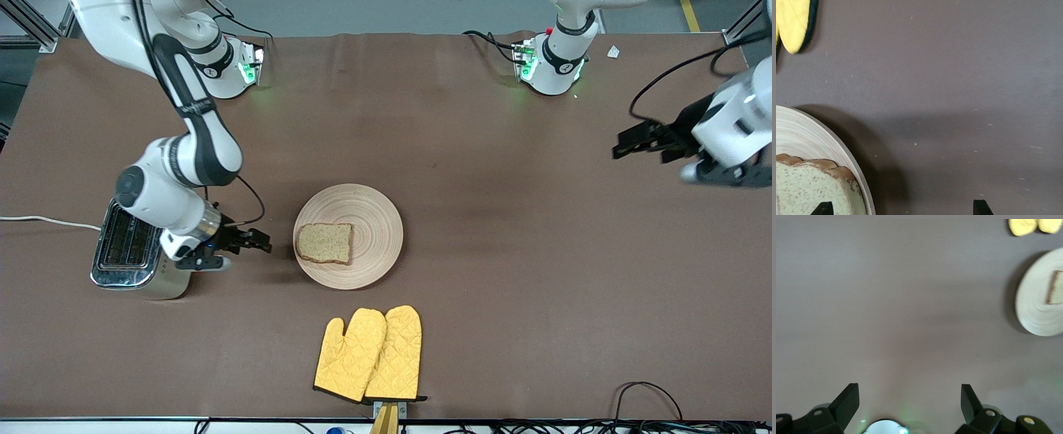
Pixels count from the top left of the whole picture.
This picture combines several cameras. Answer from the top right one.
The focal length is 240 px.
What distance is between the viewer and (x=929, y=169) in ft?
0.924

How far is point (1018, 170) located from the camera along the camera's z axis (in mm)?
252

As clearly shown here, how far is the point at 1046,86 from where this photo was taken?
9.57 inches

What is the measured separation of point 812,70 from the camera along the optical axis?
327 millimetres

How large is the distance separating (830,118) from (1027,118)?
0.246 meters

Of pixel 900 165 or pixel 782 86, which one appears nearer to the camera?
pixel 900 165

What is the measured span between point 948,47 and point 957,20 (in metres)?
0.030

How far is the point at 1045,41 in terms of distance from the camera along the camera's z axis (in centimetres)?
24.3

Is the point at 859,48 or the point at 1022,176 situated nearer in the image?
the point at 1022,176

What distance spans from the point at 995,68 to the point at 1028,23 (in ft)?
0.180

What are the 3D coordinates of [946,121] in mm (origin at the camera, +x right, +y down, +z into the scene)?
(31, 16, 274)

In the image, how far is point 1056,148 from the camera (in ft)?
0.791

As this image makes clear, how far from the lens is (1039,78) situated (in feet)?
0.804

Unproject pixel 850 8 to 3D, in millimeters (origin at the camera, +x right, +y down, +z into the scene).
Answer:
(-89, -126, 307)

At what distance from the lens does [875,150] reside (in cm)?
30.2

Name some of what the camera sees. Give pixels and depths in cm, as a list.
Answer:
- toast (814, 197): 28.0 cm

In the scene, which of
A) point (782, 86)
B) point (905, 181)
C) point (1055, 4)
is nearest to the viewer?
point (1055, 4)

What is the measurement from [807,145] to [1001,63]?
25.6 centimetres
